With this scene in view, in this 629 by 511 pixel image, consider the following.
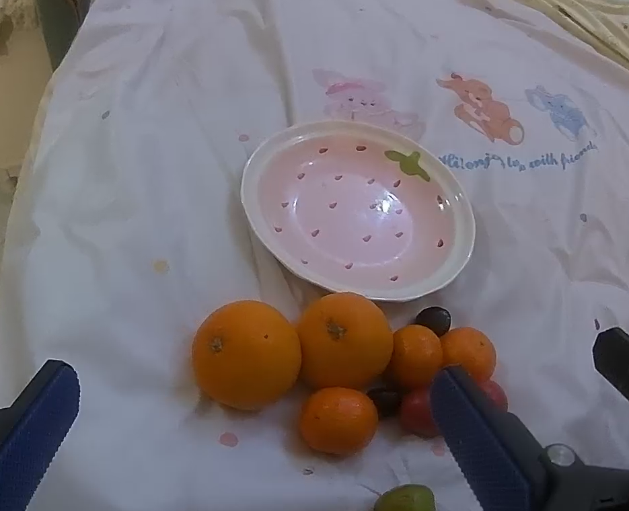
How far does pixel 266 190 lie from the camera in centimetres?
34.0

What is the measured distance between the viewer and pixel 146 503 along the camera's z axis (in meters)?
0.17

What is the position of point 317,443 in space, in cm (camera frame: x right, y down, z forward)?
(0.4, 10.2, 20.9)

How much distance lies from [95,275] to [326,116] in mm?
291

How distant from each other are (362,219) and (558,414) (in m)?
0.23

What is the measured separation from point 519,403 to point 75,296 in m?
0.30

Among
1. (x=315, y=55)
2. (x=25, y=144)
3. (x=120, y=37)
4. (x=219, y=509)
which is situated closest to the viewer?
(x=219, y=509)

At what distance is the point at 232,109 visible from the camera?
0.40m

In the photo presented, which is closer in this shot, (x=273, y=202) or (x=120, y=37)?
(x=273, y=202)

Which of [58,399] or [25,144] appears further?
[25,144]

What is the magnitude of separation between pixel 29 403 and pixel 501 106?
0.58 metres

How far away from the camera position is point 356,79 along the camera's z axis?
488 millimetres

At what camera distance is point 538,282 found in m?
0.32

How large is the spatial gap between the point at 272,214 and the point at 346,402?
0.17 meters

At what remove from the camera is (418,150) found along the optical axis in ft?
1.27

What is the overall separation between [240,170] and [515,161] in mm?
307

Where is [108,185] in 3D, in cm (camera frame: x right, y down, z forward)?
(-16.1, -5.6, 29.4)

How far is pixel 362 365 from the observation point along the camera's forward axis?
0.23 metres

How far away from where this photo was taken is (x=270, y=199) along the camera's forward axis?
339 mm

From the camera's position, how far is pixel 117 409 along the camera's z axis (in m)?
0.20

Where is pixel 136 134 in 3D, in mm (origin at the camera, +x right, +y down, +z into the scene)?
(-157, -109, 335)

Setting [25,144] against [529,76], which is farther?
[25,144]

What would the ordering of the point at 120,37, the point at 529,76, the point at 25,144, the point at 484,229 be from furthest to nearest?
the point at 25,144
the point at 529,76
the point at 120,37
the point at 484,229
